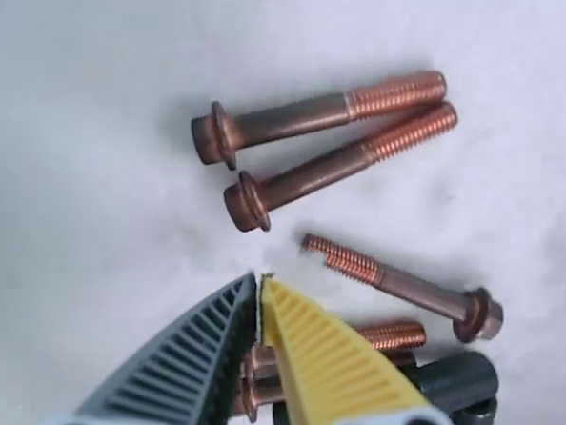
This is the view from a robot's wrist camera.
The distance between the lens and the surface at (434, 314) is 16 cm.
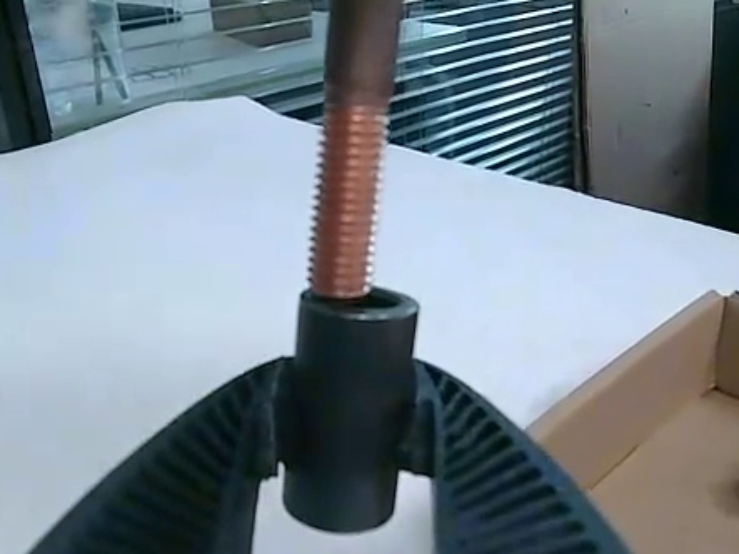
The distance between the lens and the sleeve at pixel (347, 451) is 12 cm.
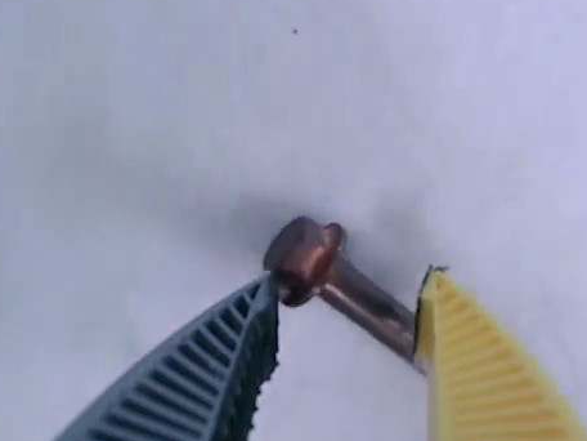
The distance between the lens and the copper bolt at pixel (308, 255) is 12 cm.
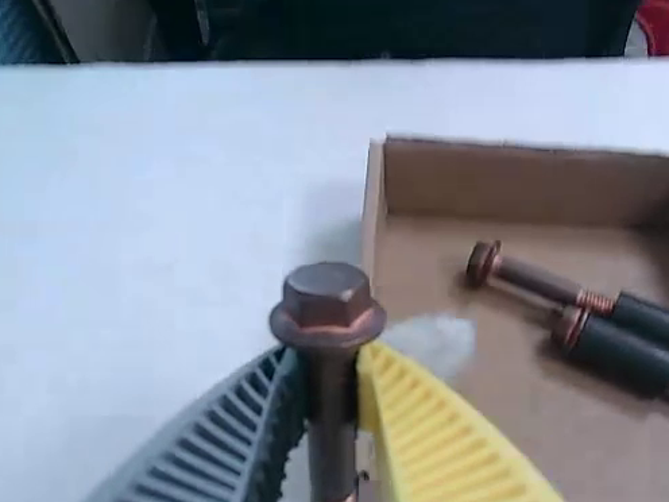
The distance between the lens and the copper bolt at pixel (327, 321) is 11 cm.
